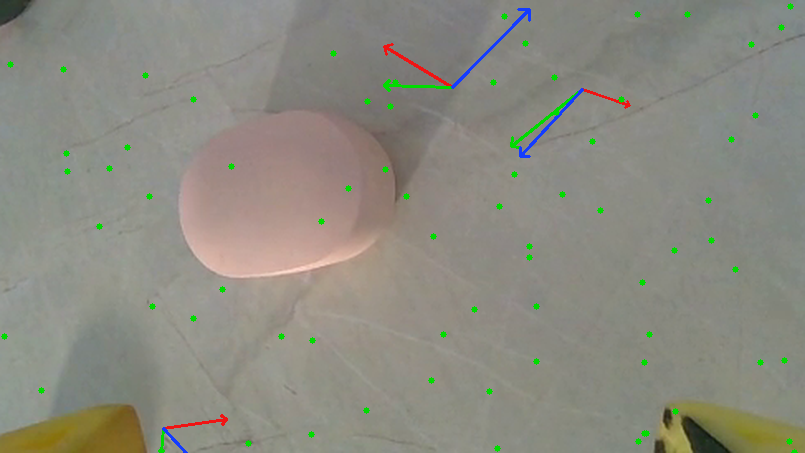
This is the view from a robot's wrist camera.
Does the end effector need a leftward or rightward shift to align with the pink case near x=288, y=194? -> left
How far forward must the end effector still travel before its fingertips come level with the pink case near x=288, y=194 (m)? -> 0.078 m
